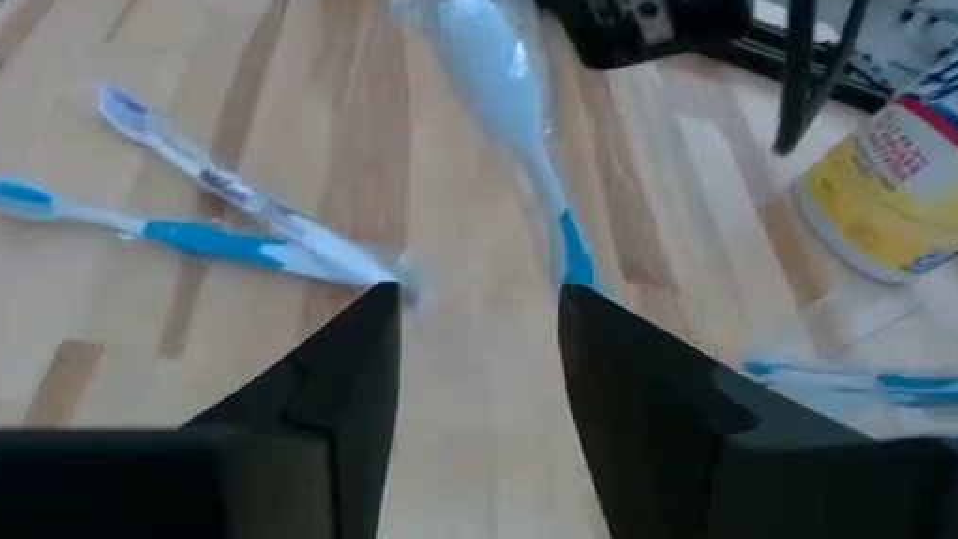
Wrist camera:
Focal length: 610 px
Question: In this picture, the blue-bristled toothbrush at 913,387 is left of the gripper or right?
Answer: right

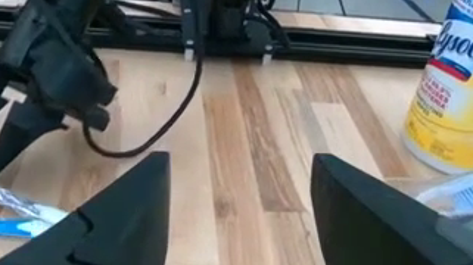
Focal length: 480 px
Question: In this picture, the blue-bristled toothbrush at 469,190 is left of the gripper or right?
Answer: right

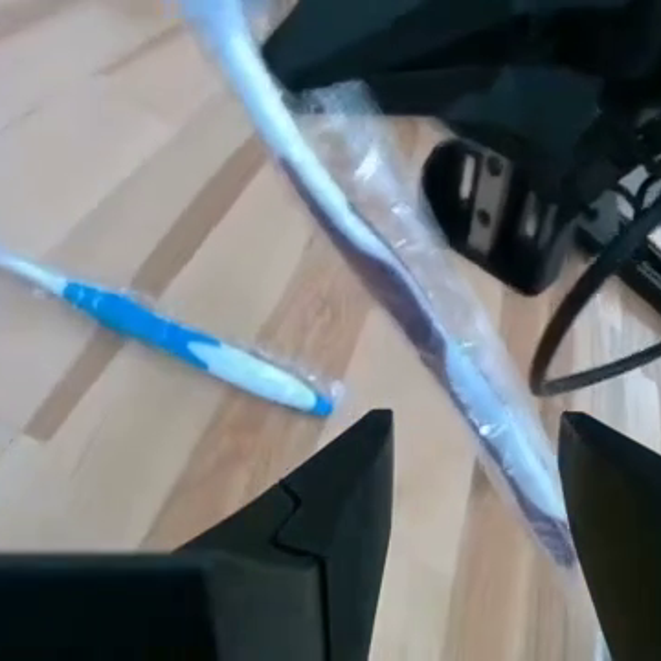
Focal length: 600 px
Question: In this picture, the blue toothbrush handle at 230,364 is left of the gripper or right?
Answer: left

